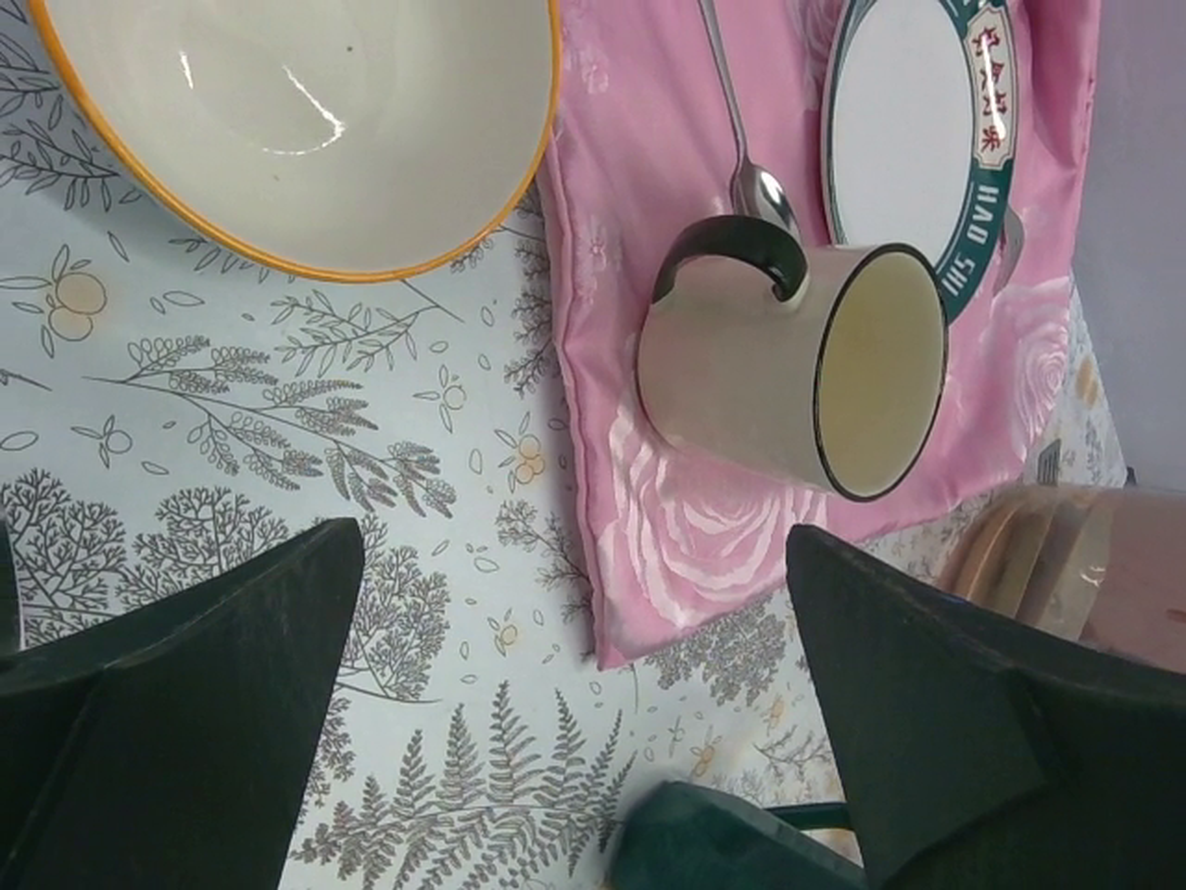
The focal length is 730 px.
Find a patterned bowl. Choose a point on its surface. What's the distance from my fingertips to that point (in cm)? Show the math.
Where the fingertips would meet: pixel (571, 539), depth ≈ 14.9 cm
Patterned bowl: pixel (347, 139), depth ≈ 18.3 cm
Ahead = object depth - fingertip depth = 18.3 - 14.9 = 3.4 cm
Right of the fingertips ≈ -5.7 cm
Down from the fingertips ≈ -9.7 cm
Total distance = √(ahead² + right² + down²) = √(3.4² + (-5.7)² + (-9.7)²) = 11.8 cm
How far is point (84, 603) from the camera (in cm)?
18.2
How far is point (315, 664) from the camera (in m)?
0.125
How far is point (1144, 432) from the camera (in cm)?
76.6
